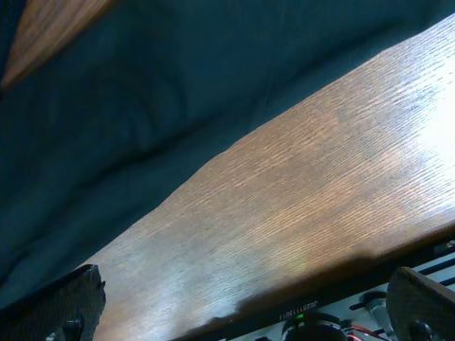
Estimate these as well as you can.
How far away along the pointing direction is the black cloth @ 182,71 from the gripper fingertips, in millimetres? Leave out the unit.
172
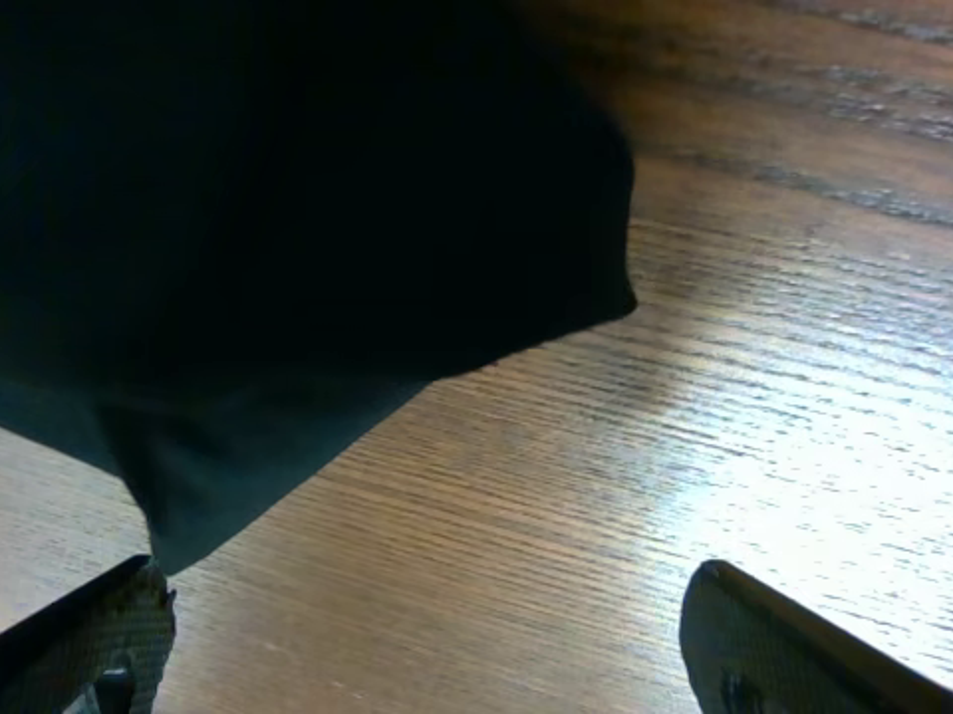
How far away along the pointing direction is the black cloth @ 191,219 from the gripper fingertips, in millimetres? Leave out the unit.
42
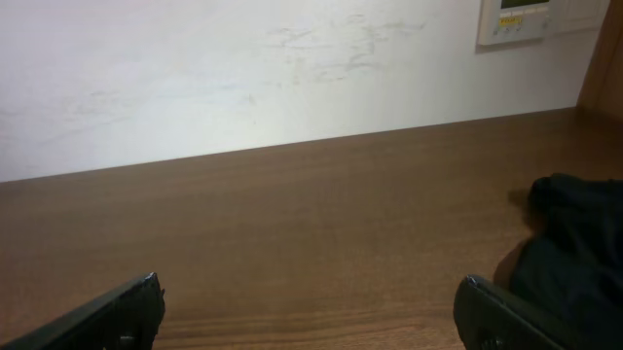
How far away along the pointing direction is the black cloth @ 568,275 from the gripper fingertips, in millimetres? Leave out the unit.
140
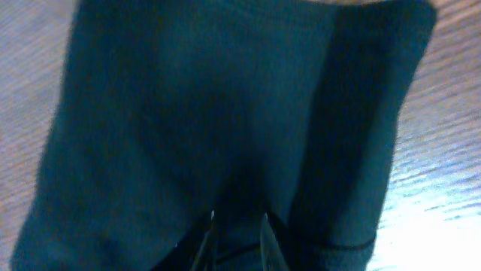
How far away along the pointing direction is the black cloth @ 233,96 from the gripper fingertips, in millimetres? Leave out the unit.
20
